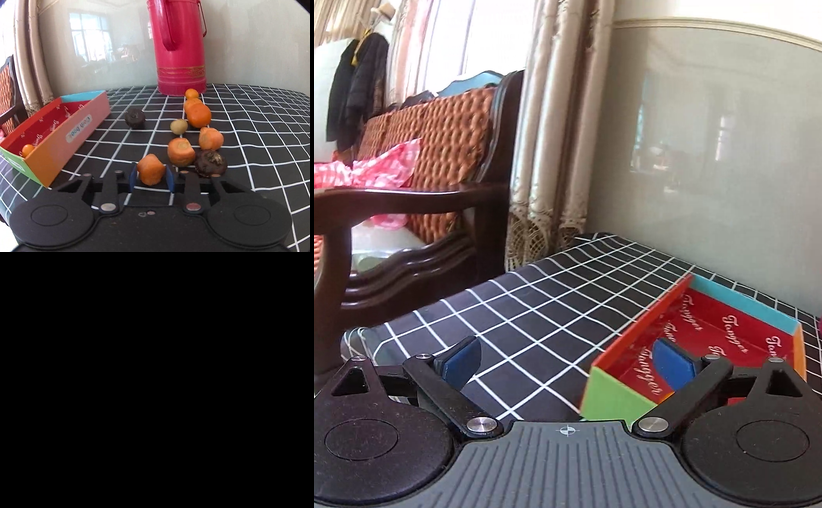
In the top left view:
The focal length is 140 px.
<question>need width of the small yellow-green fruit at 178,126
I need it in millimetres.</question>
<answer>27 mm</answer>
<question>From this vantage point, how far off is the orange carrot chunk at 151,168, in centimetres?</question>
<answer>12.6 cm</answer>
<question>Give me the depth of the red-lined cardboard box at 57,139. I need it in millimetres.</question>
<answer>179 mm</answer>
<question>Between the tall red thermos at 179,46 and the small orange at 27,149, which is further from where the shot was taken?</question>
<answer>the tall red thermos</answer>
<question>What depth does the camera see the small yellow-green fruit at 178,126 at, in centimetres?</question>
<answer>21.5 cm</answer>
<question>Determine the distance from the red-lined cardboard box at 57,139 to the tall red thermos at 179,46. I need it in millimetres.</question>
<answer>319 mm</answer>
